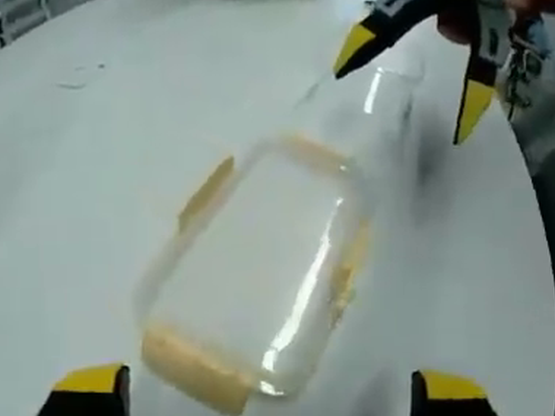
closest to lens, point (x=111, y=334) or point (x=357, y=238) - Point (x=111, y=334)
distance camera to point (x=460, y=62) - 51.8 cm
point (x=400, y=28) depth from viewpoint - 20.5 cm
distance between point (x=460, y=62) and point (x=365, y=340) - 62.7 cm
